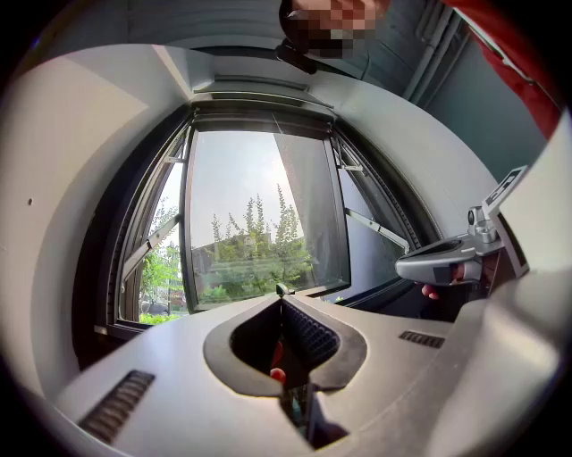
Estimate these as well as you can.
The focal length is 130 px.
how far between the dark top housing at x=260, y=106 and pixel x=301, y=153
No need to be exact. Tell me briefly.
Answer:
Somewhere around 291mm.
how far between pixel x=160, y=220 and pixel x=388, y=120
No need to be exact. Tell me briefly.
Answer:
Somewhere around 839mm.
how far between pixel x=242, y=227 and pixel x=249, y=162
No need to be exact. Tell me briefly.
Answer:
Somewhere around 277mm.
